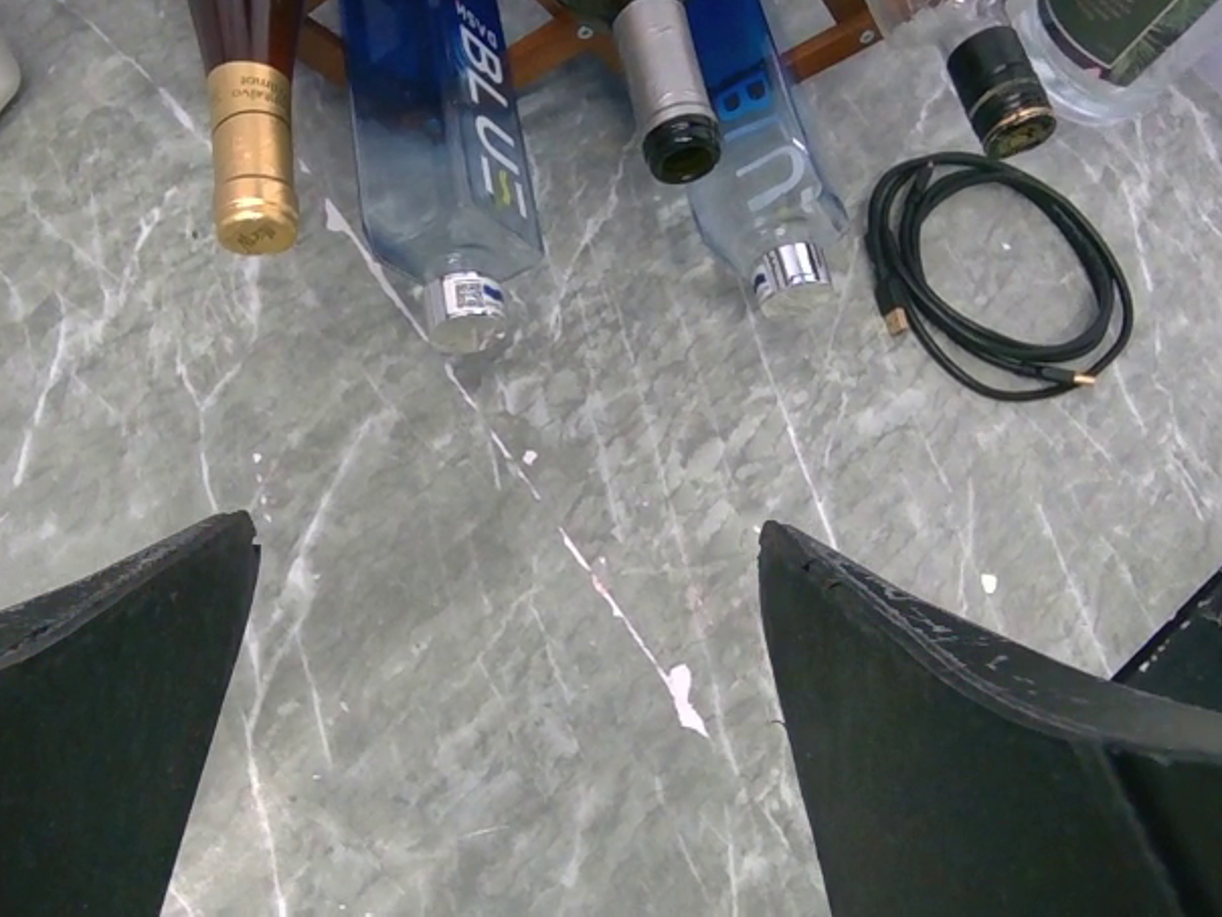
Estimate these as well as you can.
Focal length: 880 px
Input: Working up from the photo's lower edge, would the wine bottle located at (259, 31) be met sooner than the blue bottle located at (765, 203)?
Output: No
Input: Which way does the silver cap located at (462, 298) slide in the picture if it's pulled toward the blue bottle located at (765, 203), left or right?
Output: Right
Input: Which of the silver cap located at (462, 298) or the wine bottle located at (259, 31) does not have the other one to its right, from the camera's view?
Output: The silver cap
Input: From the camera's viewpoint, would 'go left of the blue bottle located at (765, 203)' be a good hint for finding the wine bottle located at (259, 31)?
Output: Yes
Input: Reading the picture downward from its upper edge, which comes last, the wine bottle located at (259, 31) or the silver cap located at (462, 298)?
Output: The silver cap
